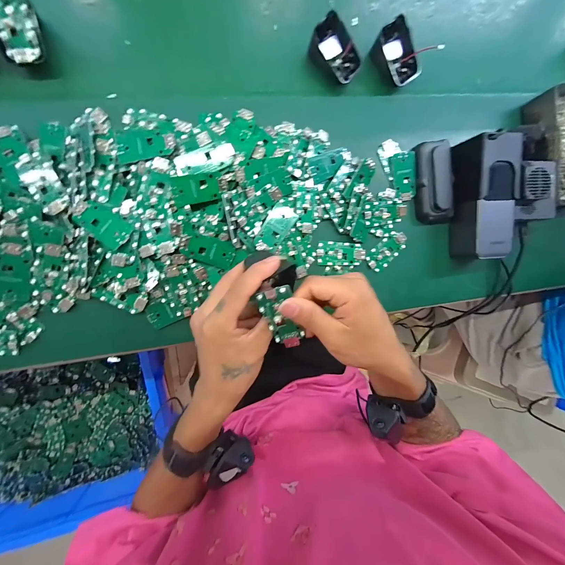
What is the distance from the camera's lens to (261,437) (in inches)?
14.73

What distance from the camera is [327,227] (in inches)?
14.15

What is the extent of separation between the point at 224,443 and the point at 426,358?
0.73 metres

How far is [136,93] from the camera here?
38.6 cm

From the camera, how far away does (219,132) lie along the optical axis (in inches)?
12.29

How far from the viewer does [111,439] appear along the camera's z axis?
0.64 meters

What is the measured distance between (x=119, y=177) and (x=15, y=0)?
19.6cm

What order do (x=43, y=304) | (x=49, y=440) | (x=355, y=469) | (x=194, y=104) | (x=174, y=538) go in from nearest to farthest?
(x=174, y=538)
(x=43, y=304)
(x=355, y=469)
(x=194, y=104)
(x=49, y=440)

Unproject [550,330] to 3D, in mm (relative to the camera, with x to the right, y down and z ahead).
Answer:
(514, 92, 515)

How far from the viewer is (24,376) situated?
0.64 meters

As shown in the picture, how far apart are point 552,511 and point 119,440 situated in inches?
30.43

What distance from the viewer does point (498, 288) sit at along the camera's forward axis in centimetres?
40.9

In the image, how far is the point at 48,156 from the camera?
28.4 cm

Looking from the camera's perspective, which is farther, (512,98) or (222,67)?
(222,67)

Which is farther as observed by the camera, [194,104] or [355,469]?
[194,104]

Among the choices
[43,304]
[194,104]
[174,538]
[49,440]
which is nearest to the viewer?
[174,538]

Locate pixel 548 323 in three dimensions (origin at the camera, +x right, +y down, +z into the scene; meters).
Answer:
(0.513, 0.079, 0.517)

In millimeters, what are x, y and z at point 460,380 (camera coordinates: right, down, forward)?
(463, 254, 699)

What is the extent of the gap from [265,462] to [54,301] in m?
0.33

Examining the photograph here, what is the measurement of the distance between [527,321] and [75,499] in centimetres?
105.3

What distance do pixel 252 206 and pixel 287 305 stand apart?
0.483ft

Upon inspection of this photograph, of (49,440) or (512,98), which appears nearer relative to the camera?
(512,98)

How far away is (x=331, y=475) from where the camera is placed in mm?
346
